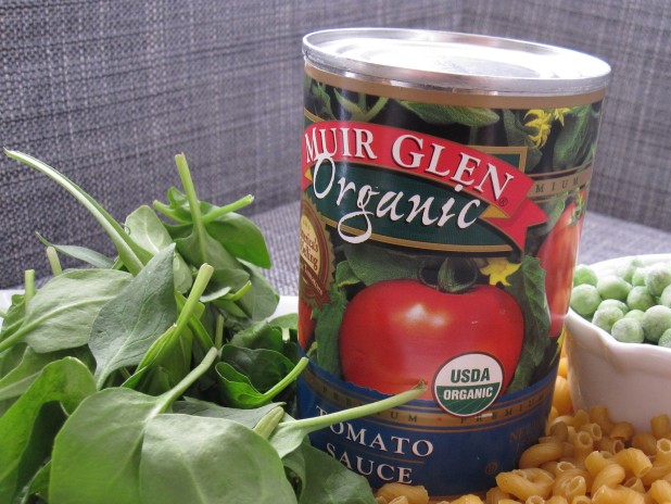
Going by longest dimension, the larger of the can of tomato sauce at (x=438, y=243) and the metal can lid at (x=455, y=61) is the can of tomato sauce.
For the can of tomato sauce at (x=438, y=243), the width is 0.069 meters.
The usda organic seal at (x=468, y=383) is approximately 0.018 meters in width.
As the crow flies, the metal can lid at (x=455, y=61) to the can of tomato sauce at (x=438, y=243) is 0.058 meters.
